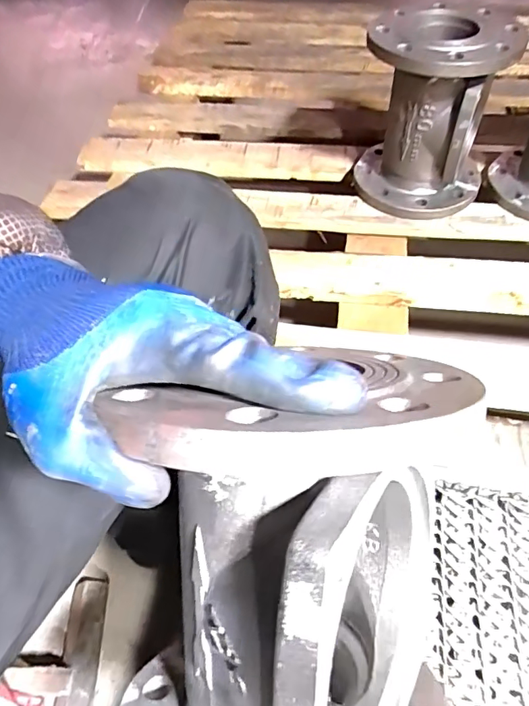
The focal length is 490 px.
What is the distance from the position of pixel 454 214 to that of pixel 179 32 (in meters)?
0.905

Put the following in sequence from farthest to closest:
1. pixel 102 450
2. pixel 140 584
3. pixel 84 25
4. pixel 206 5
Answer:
pixel 84 25 → pixel 206 5 → pixel 140 584 → pixel 102 450

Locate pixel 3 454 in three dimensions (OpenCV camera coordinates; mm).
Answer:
(-158, 61, 300)

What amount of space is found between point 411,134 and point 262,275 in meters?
0.469

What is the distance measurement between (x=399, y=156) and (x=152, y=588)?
2.228ft

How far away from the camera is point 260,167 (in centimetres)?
84.6

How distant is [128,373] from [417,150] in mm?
628

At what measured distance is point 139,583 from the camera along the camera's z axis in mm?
614

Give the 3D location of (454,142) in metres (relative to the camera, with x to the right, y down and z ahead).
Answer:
(0.252, -0.279, 0.633)

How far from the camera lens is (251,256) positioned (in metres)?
0.323

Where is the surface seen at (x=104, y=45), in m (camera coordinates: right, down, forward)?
(-0.464, -0.896, 1.426)

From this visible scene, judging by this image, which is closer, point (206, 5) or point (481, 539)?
point (481, 539)

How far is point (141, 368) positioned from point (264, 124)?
0.842m

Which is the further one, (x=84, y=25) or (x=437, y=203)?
(x=84, y=25)

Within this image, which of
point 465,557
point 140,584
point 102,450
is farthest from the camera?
point 140,584

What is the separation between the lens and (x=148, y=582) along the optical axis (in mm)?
617

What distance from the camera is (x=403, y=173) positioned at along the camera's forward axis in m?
0.710

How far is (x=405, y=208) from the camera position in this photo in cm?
71.7

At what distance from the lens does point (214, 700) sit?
0.785 feet

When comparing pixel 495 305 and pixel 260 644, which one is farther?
pixel 495 305

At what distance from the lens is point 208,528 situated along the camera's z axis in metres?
0.226

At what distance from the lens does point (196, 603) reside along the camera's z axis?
238 millimetres

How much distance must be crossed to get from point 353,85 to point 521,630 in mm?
983
